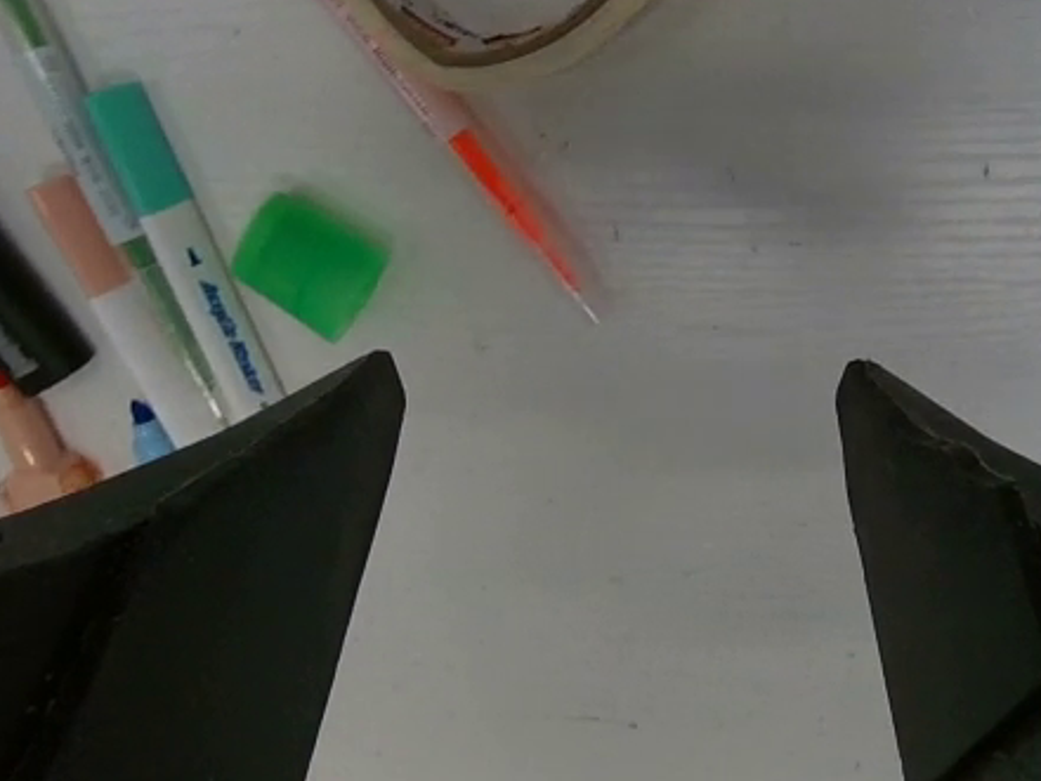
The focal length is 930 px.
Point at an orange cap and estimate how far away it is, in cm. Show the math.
Position in the image: (97, 265)
Endpoints: (48, 182), (112, 289)
Size in the image = √((112 - 48)² + (289 - 182)²) = 125 px
Actual size ≈ 3.0 cm
Depth = focal length × actual size / size in the image = 930 × 3.0 / 125 = 22.3 cm
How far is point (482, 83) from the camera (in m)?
0.19
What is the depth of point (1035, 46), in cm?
18.4
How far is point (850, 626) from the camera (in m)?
0.25
